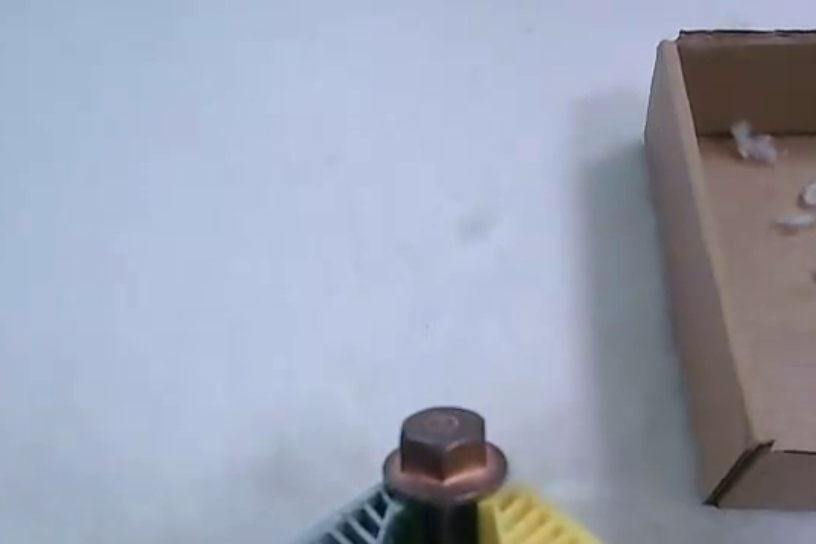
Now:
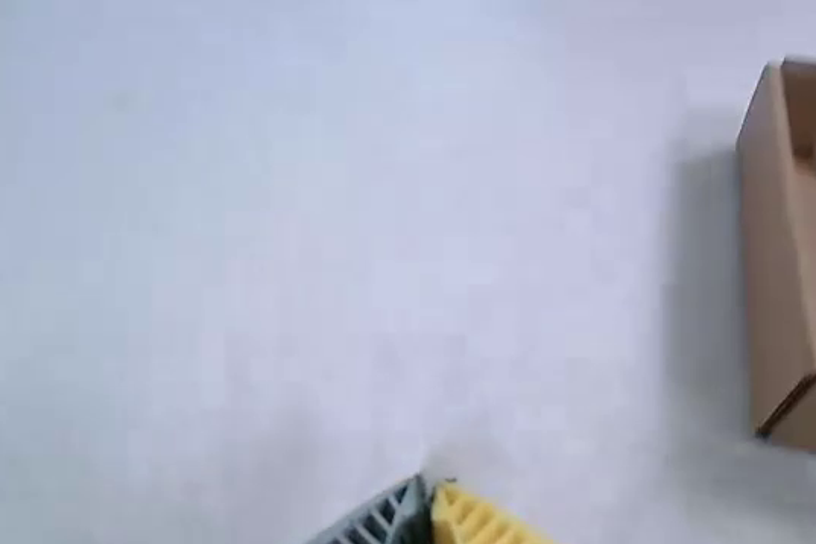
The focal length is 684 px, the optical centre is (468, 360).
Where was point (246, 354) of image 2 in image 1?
[132, 450]
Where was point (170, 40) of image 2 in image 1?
[19, 81]
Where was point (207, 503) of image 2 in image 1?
out of view
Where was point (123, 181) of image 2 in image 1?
out of view
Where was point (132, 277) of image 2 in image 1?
out of view
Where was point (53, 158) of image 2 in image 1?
out of view
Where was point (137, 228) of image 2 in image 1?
out of view
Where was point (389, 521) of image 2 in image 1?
on the gripper
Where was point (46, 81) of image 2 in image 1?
out of view
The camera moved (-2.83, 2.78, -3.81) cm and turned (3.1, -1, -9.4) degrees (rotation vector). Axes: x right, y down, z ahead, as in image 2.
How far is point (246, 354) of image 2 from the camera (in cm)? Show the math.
Same point in image 1: (132, 450)
Lens distortion: small
With the camera's turn undone = (132, 450) rotated by (-3.1, 1, 9.4) degrees = (131, 432)
Parallax in x = 131 - 246 = -115 px
Pixels from centre = 131 - 468 = -337 px
Depth = (focal length * move right - pixels from centre * move ahead) / parallax = (684 * (-2.83) - (-337) * (-3.81)) / (-115) = (-1935.72 - 1283.97) / (-115) = -3219.69 / (-115) = 28.0 cm
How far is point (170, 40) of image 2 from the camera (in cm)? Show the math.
Same point in image 1: (19, 81)
Lens distortion: small
With the camera's turn undone = (19, 81) rotated by (-3.1, 1, 9.4) degrees = (92, 60)
Parallax in x = 92 - 170 = -78 px
Pixels from centre = 92 - 468 = -376 px
Depth = (focal length * move right - pixels from centre * move ahead) / parallax = (684 * (-2.83) - (-376) * (-3.81)) / (-78) = (-1935.72 - 1432.56) / (-78) = -3368.28 / (-78) = 43.2 cm
